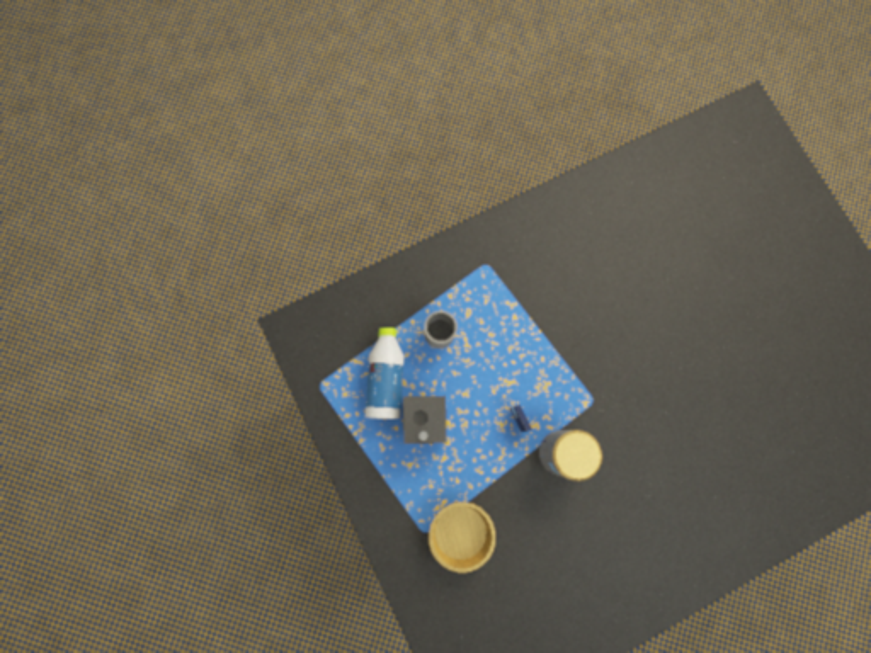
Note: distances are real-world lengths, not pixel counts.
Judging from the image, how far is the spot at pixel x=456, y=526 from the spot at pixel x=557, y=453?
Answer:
about 216 mm
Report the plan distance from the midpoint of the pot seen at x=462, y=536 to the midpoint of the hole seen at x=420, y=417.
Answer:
about 195 mm
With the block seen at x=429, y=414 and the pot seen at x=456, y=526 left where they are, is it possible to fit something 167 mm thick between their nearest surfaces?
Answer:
no
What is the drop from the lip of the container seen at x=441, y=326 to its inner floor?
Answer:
about 60 mm
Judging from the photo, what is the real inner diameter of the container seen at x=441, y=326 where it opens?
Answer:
about 47 mm
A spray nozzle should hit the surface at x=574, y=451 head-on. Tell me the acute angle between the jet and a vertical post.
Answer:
about 0°
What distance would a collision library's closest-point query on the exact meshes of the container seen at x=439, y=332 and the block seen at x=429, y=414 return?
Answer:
about 84 mm
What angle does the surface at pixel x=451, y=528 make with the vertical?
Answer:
about 90°
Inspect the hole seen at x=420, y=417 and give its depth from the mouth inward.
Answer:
about 11 mm
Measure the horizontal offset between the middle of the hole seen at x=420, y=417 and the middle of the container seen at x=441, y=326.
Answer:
about 149 mm
